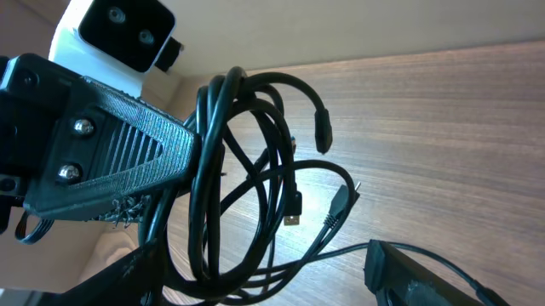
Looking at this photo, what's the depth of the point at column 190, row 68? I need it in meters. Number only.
0.930
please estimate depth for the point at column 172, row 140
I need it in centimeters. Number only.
10.6
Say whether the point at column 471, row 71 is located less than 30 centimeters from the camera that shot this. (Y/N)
N
